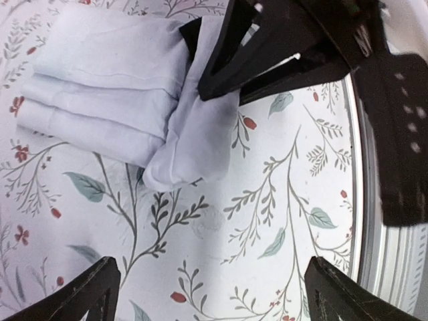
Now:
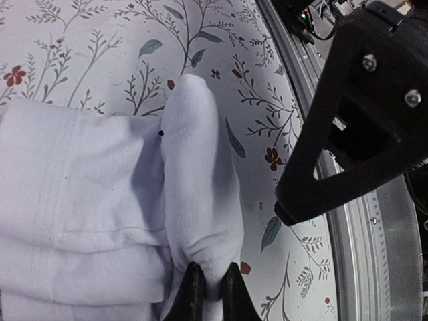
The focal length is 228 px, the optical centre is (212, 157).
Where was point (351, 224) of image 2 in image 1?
hidden
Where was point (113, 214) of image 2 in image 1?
[144, 60]
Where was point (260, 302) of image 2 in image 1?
[263, 159]
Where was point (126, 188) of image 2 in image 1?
[155, 48]
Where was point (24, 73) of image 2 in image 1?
[91, 0]
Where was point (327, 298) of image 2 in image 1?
[343, 191]
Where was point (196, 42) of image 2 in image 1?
out of view
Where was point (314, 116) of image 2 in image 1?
moved
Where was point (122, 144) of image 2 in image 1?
[155, 24]
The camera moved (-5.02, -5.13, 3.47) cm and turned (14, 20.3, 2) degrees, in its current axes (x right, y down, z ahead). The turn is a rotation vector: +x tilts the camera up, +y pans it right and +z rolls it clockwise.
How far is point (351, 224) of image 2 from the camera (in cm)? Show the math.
Match in image 1: hidden, so can't triangulate
Depth by eye: about 21.3 cm
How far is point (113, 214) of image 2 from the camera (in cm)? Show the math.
Match in image 1: (144, 60)
Lens distortion: too large to triangulate
Depth by eye: about 8.6 cm
